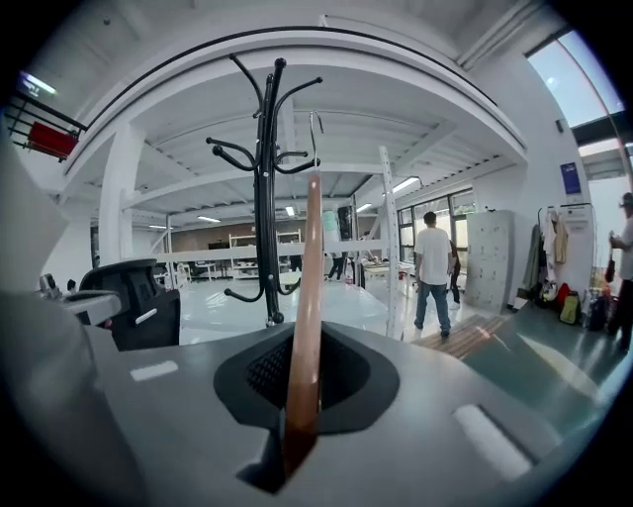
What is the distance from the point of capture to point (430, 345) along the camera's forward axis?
4.578 feet

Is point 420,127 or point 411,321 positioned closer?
point 420,127

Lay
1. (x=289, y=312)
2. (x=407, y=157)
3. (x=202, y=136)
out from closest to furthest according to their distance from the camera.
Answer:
(x=289, y=312)
(x=202, y=136)
(x=407, y=157)

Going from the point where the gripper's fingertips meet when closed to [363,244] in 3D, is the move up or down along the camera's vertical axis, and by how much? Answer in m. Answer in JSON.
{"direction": "up", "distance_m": 0.080}

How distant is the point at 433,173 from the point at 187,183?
416.9 cm

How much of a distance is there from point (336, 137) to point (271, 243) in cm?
208.7

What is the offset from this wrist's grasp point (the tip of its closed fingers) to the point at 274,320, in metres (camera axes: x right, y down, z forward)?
(-0.098, 0.125, 0.243)

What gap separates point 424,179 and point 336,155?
2481mm

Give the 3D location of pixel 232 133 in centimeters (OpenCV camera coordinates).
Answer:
(-101.5, -141.8, 140.7)

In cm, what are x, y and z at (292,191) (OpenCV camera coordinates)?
(-18.7, -45.3, 111.5)

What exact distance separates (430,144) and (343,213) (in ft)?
6.470

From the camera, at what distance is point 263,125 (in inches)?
12.47

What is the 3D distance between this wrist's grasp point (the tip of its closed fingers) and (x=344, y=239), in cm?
72.4

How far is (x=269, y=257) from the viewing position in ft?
1.136

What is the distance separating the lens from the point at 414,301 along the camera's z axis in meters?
2.835

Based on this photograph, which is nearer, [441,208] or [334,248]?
[334,248]

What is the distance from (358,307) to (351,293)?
0.268m

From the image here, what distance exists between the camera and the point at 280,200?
1.279m

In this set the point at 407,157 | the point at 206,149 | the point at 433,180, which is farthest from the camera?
the point at 433,180

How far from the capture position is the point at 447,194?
9.912ft

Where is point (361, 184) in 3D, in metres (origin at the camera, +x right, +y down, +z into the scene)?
(0.340, -0.488, 1.047)

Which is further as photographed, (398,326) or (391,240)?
(398,326)

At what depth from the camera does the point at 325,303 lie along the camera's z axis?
100.5cm

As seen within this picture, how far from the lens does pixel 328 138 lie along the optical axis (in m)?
1.756

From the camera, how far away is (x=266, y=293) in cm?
35.3

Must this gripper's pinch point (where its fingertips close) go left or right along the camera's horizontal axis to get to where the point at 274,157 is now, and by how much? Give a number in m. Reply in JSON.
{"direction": "left", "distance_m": 0.099}

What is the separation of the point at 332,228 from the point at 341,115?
4.926 ft
